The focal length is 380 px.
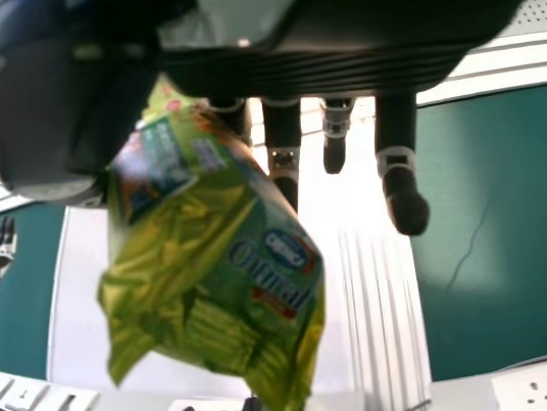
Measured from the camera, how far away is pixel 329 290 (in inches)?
24.52

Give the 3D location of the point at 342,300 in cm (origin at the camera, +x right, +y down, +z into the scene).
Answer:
(11.1, 15.5, 60.9)

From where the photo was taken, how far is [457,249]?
56.8 centimetres

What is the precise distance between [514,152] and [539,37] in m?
0.292

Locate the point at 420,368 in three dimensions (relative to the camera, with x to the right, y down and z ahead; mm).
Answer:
(218, 246, 521)

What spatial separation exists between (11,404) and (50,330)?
0.199m

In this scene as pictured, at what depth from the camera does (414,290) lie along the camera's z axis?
570mm

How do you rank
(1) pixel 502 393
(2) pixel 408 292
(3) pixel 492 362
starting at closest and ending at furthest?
(1) pixel 502 393 < (3) pixel 492 362 < (2) pixel 408 292

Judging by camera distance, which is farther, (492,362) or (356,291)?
(356,291)

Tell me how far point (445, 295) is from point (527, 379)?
17.9 cm

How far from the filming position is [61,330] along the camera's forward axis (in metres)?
0.776

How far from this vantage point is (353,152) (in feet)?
2.312

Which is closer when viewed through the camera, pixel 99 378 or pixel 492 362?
pixel 492 362

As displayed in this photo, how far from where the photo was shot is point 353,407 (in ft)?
1.633

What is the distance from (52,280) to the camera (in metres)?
0.846

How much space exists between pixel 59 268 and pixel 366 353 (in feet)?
2.381

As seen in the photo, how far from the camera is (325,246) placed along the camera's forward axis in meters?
0.656

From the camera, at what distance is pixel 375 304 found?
1.923 feet

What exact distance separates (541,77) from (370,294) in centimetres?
52.7

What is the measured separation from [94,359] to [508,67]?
1.012 m

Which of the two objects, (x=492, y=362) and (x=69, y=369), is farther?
(x=69, y=369)

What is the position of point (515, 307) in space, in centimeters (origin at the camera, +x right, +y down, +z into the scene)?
(36.3, 15.6, 49.8)

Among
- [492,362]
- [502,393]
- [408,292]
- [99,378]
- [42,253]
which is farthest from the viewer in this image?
[42,253]
